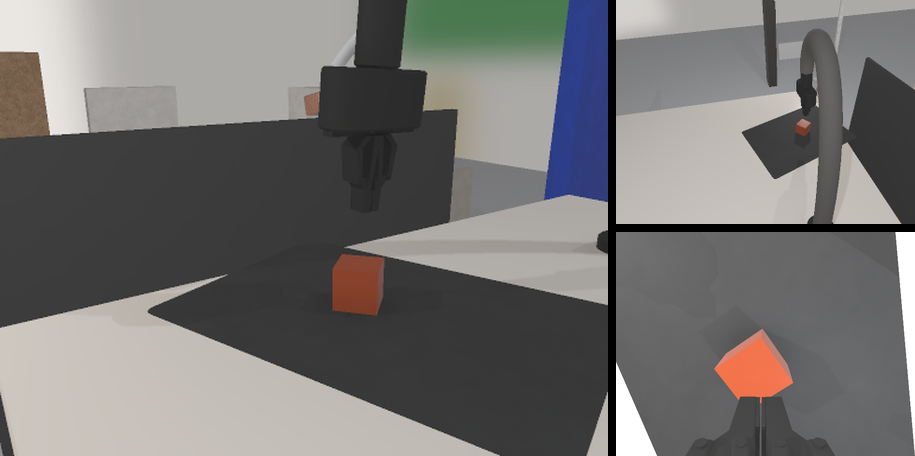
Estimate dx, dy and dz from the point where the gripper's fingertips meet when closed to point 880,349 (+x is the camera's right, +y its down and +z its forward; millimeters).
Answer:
(135, -34, 108)

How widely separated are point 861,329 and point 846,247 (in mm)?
88

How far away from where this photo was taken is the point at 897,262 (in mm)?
200

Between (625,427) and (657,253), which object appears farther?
(625,427)

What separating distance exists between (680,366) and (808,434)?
0.180 metres

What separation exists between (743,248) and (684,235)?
61mm

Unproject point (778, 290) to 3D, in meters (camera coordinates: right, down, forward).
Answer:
(0.014, -0.058, 0.207)

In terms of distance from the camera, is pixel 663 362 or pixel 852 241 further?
pixel 663 362

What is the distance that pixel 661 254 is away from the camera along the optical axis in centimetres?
20.0

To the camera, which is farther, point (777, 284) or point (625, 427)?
point (625, 427)

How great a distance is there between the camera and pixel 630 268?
20.4cm

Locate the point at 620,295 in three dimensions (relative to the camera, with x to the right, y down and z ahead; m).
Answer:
(-0.158, -0.053, 0.210)

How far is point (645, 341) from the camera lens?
0.221m

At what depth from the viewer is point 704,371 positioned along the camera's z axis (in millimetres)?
229

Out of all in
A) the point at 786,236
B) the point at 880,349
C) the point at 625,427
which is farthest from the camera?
the point at 625,427

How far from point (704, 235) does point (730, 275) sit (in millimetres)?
47

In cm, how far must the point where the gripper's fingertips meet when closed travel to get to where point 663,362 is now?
16.5

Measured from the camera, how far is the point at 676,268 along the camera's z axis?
0.667 ft

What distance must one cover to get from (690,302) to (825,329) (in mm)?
153

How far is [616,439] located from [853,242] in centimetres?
36.9

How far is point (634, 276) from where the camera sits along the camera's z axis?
0.675 ft

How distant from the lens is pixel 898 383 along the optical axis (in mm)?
230

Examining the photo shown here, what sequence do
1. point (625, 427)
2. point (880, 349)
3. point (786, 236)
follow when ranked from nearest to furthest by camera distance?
1. point (786, 236)
2. point (880, 349)
3. point (625, 427)

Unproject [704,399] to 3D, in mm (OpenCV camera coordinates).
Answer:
(-75, 69, 237)

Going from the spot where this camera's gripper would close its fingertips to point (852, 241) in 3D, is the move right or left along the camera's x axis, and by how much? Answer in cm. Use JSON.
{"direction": "right", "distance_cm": 9.1}

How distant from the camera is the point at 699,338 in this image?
0.722 ft

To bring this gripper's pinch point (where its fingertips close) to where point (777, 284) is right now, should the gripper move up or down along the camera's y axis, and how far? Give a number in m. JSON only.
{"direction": "up", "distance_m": 0.105}
